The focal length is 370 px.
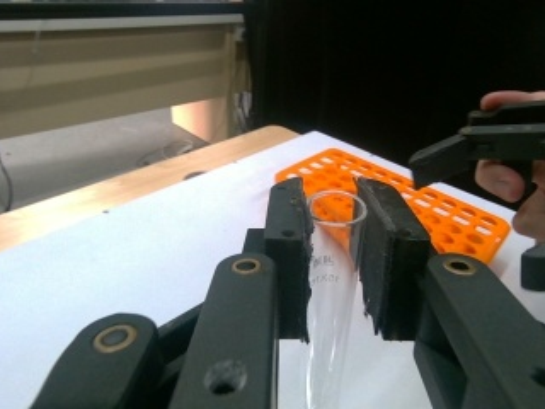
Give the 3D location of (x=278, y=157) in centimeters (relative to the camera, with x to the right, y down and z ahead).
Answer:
(1.0, -7.5, 59.2)

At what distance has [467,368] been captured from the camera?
5.4cm

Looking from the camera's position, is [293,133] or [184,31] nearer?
[293,133]

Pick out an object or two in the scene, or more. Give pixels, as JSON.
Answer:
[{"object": "clear glass tube", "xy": [329, 282]}]

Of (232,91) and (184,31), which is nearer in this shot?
(184,31)

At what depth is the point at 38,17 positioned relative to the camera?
3.278 feet

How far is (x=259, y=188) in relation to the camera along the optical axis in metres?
0.508

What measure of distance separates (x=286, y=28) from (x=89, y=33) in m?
0.726

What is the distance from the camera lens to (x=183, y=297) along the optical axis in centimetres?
34.1

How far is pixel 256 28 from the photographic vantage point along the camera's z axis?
1.431 metres

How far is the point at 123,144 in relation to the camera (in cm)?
211.2

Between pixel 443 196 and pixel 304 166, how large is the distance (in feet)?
0.560

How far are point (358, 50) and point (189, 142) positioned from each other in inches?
48.83

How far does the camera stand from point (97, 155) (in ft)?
6.489

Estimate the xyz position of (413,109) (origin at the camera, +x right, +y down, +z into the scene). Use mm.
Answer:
(446, -300, 1146)

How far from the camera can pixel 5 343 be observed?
29.3 centimetres

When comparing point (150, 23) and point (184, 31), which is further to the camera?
point (184, 31)

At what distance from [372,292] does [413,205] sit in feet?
1.119
